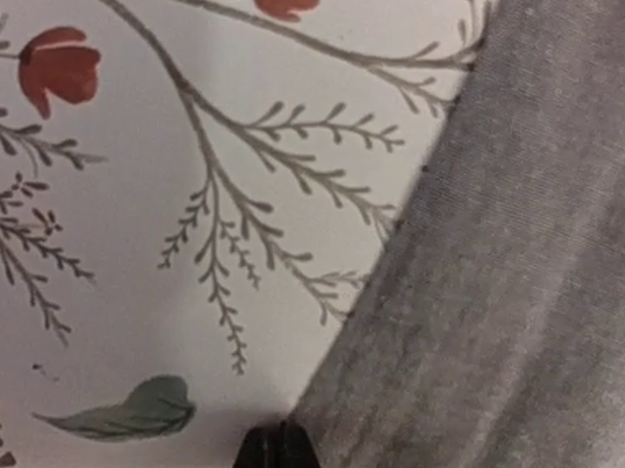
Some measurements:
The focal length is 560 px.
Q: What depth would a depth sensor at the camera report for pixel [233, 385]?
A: 9.2 centimetres
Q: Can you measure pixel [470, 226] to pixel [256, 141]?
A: 3.8 centimetres
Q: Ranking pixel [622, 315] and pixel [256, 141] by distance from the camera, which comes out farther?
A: pixel [622, 315]
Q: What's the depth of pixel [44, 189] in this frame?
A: 7.2 centimetres
